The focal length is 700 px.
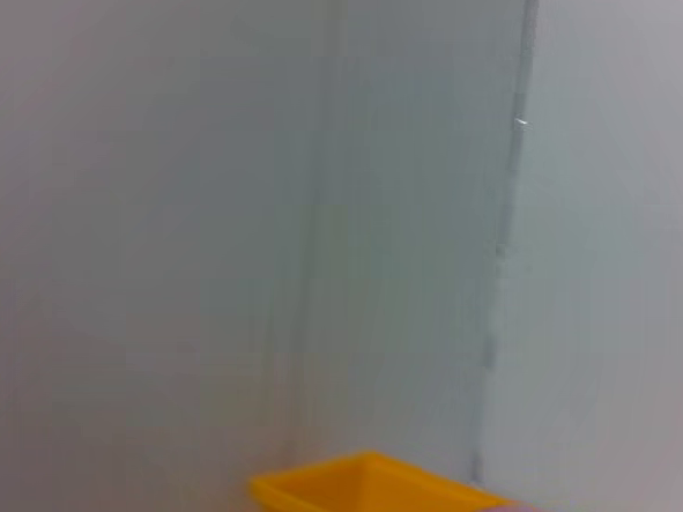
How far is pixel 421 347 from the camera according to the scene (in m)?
0.706

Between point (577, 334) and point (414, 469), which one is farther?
point (577, 334)

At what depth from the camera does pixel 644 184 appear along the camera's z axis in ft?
2.590

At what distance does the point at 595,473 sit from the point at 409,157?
437mm

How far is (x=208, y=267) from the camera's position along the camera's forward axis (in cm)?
44.8

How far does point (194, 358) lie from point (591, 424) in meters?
0.540

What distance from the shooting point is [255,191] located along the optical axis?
18.80 inches

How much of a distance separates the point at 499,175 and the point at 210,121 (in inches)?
18.42

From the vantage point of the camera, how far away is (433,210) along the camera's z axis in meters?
0.695

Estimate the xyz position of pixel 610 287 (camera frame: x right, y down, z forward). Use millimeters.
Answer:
(305, 36, 803)

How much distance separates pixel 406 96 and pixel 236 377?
299 mm

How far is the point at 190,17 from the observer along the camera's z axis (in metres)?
0.416

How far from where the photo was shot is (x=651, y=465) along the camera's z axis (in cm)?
77.4

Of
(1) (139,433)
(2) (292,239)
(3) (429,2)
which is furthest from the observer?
(3) (429,2)

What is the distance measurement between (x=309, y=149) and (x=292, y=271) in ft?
0.297

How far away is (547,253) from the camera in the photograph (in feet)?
2.767

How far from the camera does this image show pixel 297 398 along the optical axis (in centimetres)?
54.1

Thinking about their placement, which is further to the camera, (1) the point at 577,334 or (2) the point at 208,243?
(1) the point at 577,334

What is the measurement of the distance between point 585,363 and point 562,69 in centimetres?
34.7

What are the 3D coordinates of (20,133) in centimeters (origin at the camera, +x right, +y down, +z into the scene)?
(-15.3, -5.8, 33.9)

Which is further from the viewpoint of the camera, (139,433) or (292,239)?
(292,239)

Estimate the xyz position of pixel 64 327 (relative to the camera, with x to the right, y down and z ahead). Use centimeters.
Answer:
(-14.4, 3.7, 36.8)

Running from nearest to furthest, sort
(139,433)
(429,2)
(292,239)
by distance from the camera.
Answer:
(139,433) < (292,239) < (429,2)
